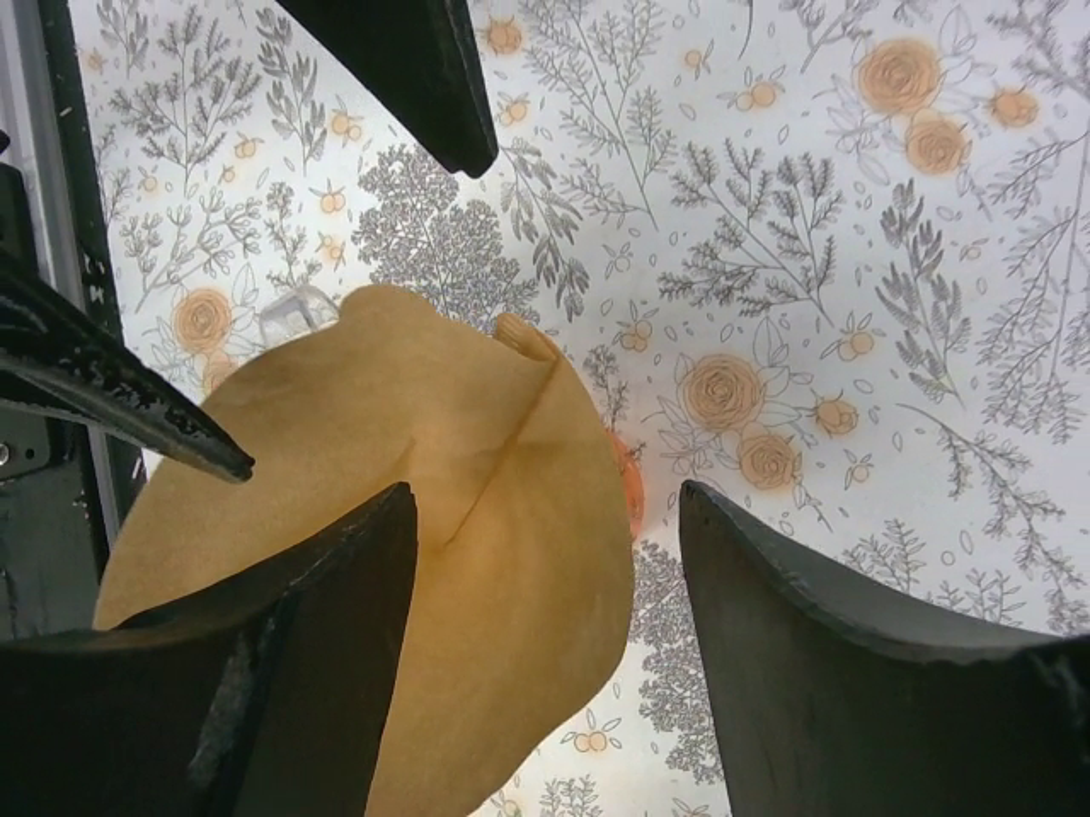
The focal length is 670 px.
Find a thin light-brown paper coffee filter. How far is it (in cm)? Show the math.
Position in the image: (392, 395)
Endpoints: (207, 401), (606, 680)
Span in pixels = √((606 − 207)² + (680 − 401)²) = 487 px
Physical span ≈ 9.3 cm
Depth = focal length × physical span ÷ span in pixels = 670 × 9.3 ÷ 487 = 12.8 cm
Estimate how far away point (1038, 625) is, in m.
0.304
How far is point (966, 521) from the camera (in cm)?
31.3
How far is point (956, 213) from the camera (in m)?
0.323
